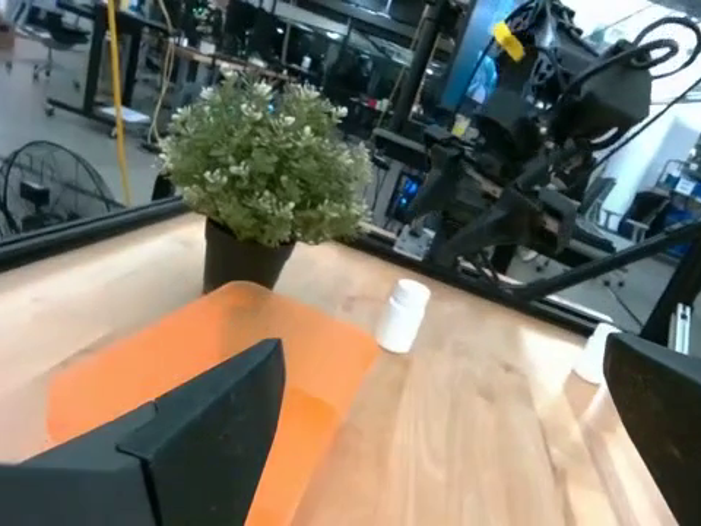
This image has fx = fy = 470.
Input: How big is the bottle at (402, 316) along its longest side, in cm?
Output: 8 centimeters
Input: Determine whether the bottle at (402, 316) is narrower than 7 centimeters. Write 1 for yes and 0 for no.
Output: 1
